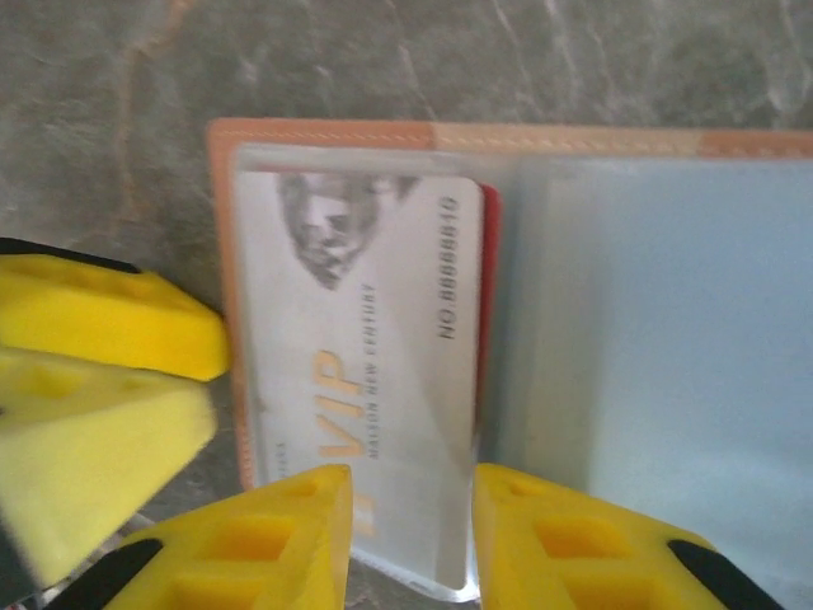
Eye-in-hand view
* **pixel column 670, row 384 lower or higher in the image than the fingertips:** higher
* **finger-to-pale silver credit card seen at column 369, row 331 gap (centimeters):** 3.1
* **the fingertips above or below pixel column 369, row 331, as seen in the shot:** below
